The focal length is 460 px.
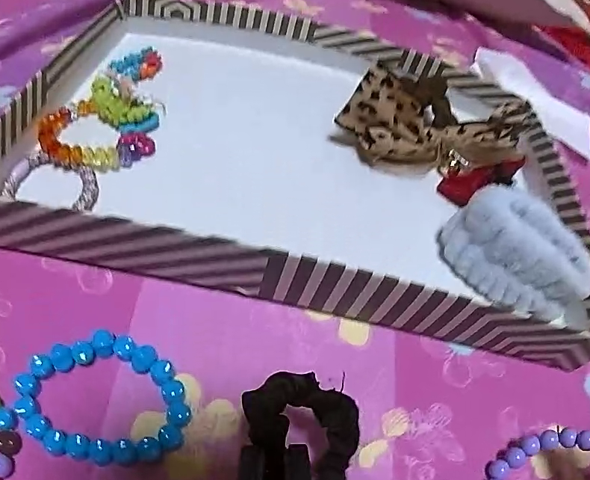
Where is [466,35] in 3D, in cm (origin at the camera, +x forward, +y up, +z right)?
(51.1, 26.6, 21.1)

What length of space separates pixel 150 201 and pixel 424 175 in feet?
0.554

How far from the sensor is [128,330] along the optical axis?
18.1 centimetres

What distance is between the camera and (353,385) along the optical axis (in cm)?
18.7

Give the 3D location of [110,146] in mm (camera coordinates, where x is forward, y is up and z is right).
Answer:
(225, 52, -95)

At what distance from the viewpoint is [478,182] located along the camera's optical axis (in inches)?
10.98

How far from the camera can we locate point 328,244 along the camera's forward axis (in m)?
0.232

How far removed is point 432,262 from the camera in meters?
0.241

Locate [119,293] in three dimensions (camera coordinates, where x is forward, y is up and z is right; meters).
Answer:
(0.191, -0.021, -0.077)

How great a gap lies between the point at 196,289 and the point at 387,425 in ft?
0.335

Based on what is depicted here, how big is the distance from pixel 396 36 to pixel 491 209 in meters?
0.308

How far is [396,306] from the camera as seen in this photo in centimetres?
19.1

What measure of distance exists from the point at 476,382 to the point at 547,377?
0.050m

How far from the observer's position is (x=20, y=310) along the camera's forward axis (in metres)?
0.174

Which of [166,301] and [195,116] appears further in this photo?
[195,116]

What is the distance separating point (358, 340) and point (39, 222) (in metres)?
0.149

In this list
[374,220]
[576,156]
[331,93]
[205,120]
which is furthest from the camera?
[576,156]

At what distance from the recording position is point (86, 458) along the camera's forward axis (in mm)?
141

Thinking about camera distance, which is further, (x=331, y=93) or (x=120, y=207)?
(x=331, y=93)

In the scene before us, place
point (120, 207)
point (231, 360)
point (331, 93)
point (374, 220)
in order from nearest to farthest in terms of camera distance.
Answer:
point (231, 360) → point (120, 207) → point (374, 220) → point (331, 93)

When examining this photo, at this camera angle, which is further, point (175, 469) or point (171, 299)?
point (171, 299)

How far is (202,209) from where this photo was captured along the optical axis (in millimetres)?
228

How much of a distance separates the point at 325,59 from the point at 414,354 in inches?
9.52
